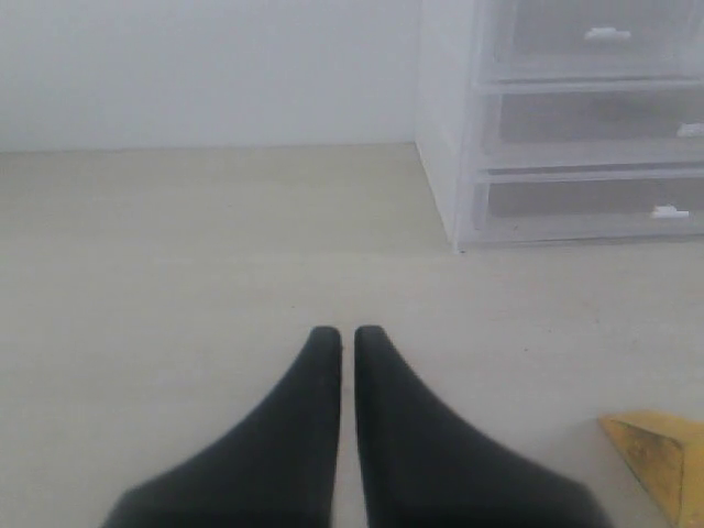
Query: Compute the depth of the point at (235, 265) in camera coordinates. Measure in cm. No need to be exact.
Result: 47 centimetres
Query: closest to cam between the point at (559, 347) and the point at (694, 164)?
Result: The point at (559, 347)
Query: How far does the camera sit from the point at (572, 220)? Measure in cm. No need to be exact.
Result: 47 centimetres
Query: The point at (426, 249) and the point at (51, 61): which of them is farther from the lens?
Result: The point at (51, 61)
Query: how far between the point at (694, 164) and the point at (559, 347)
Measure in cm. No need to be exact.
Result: 20 centimetres
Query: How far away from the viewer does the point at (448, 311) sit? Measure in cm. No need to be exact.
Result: 41 centimetres
